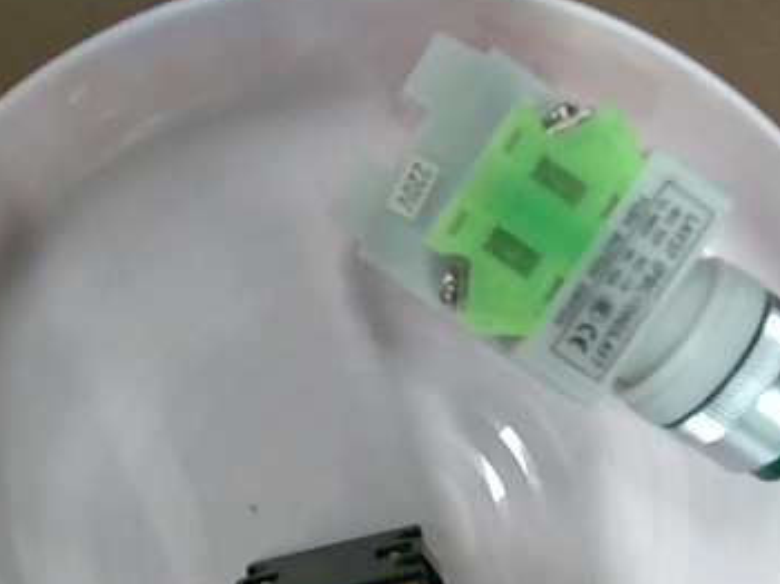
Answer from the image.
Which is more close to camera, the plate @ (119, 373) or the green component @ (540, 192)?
the green component
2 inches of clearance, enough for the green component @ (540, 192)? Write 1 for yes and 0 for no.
1
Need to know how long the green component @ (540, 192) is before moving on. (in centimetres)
3.4 centimetres
